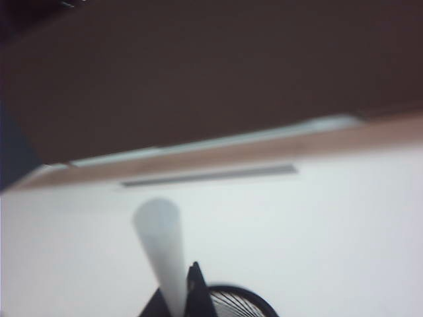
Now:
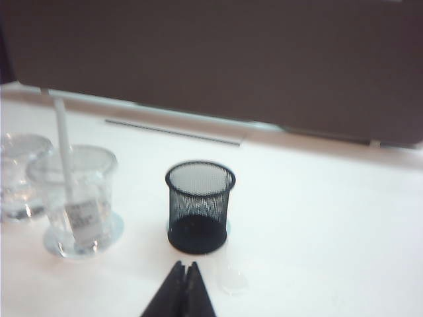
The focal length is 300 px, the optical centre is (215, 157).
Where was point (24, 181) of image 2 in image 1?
out of view
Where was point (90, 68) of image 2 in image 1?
[99, 126]
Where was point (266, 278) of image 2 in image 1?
out of view
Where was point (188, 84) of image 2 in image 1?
[206, 105]
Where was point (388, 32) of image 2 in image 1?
out of view
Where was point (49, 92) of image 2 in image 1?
[73, 163]
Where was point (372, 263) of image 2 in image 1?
out of view
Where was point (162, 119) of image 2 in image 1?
[190, 159]
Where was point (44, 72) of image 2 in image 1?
[62, 146]
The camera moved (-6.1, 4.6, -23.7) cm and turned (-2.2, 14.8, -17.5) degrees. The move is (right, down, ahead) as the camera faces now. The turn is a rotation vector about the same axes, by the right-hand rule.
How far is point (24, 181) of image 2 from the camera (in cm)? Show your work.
Same point in image 1: out of view, so can't triangulate
Depth ≈ 40.3 cm
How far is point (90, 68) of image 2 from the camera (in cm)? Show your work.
Same point in image 1: (99, 126)
Lens distortion: small
With the camera's turn undone = (99, 126) rotated by (2.2, -14.8, 17.5) degrees = (18, 57)
Shift in x = 18 − 90 = -72 px
Pixels from centre = 18 − 215 = -197 px
Depth = (focal length × move right − pixels from centre × move ahead) ÷ shift = (300 × (-6.1) − (-197) × (-23.7)) ÷ (-72) = (-1830 − 4668.9) ÷ (-72) = -6498.9 ÷ (-72) = 90.3 cm
